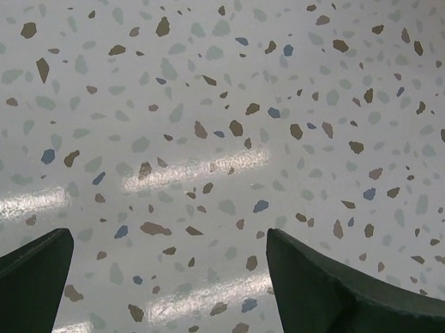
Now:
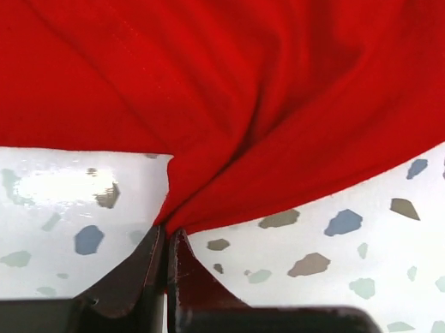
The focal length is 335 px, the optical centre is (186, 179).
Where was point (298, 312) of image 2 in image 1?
on the gripper
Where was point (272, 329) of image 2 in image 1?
on the gripper
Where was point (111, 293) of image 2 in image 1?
on the gripper
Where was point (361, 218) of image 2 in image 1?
[256, 300]
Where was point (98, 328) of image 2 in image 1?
on the gripper
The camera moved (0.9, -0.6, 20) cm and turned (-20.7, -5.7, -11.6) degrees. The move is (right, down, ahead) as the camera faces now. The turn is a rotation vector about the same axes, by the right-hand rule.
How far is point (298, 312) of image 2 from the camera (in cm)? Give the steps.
Match in image 1: it moves with the camera, so can't triangulate
Estimated depth ≈ 3.3 cm
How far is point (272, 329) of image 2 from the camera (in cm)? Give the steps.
Match in image 1: it moves with the camera, so can't triangulate
Estimated depth ≈ 3.2 cm
